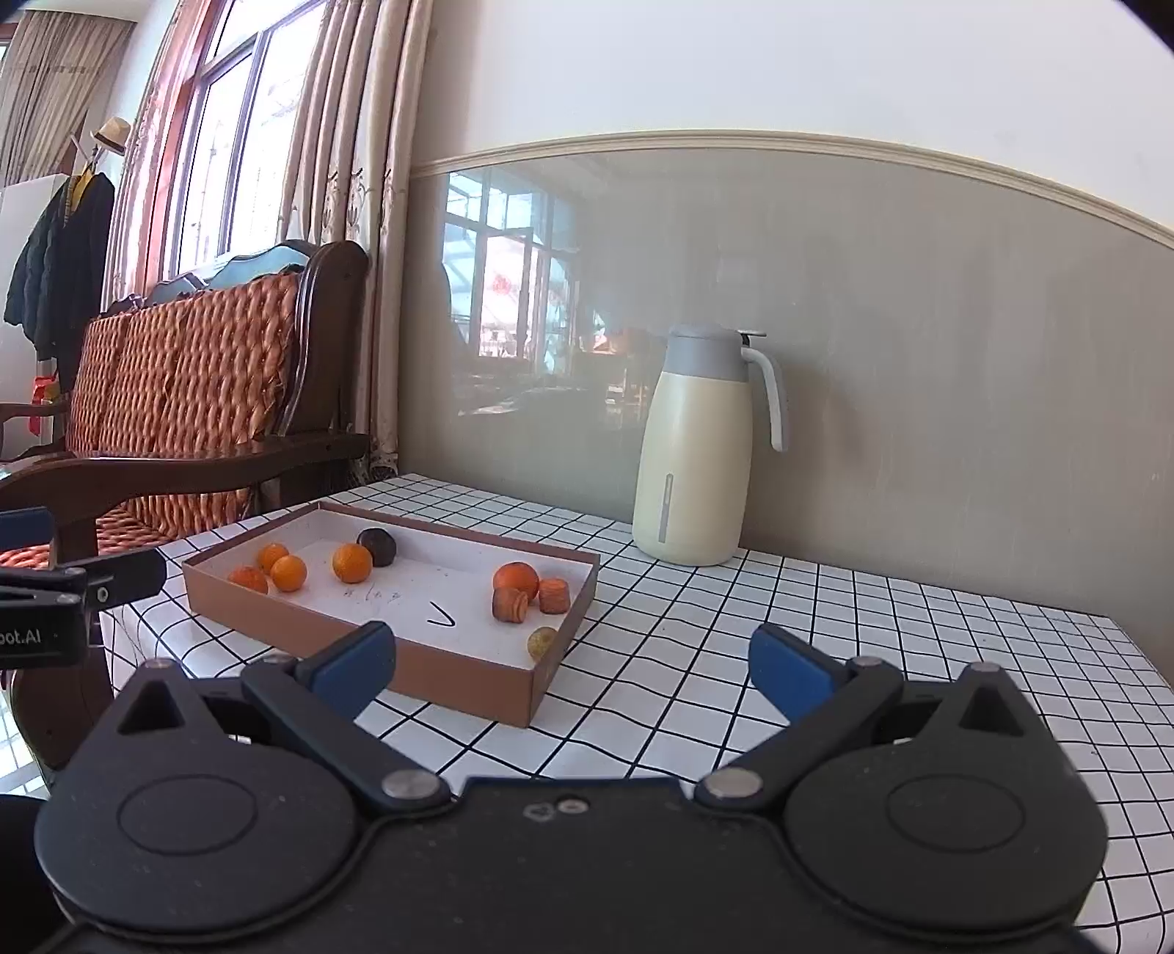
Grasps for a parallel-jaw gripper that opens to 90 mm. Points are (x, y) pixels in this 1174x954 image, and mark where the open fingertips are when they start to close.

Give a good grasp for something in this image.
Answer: [[482, 619], [535, 610]]

